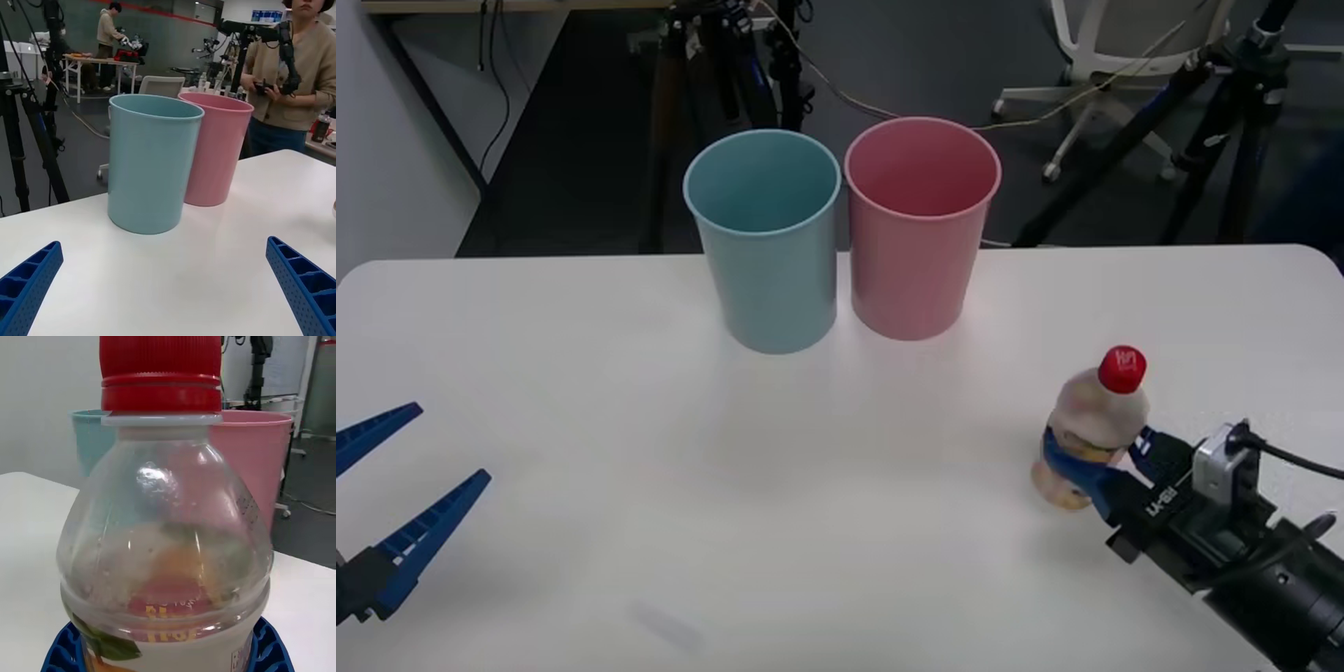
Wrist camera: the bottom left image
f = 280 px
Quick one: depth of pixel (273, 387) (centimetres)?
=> about 348.9cm
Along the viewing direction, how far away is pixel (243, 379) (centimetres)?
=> about 320.2cm
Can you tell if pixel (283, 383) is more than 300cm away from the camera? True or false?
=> true
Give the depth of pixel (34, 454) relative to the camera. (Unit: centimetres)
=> about 150.6cm
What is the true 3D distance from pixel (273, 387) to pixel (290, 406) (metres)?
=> about 0.782m
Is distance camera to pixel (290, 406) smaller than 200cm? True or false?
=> false
